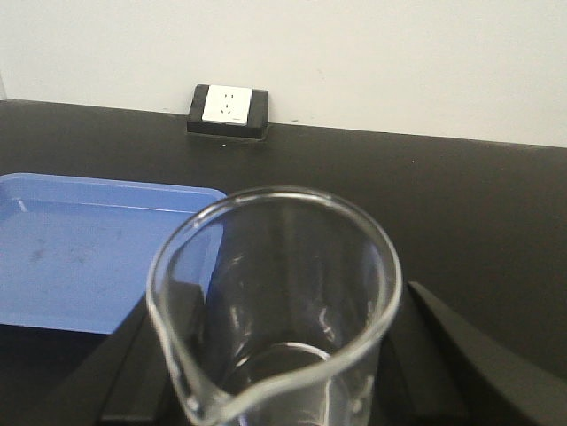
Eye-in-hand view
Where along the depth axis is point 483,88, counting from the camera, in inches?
33.3 inches
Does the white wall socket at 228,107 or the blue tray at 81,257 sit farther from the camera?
the white wall socket
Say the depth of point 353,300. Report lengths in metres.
0.117 metres
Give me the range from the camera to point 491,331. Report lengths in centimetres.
46.3 centimetres
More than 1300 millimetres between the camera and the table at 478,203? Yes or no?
no
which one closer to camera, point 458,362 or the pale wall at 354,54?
point 458,362
